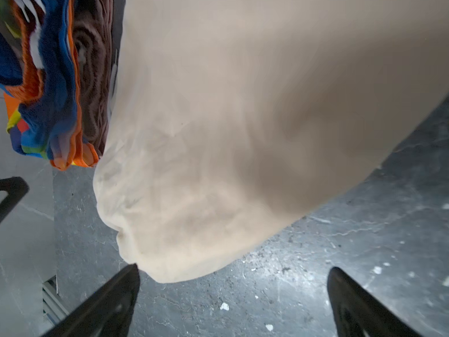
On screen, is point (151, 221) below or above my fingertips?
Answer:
Above.
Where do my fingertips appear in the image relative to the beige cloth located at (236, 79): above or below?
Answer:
Below.
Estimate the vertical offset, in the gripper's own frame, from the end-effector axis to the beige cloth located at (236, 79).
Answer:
Up: 7.4cm.
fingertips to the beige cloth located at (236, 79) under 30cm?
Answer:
Yes.
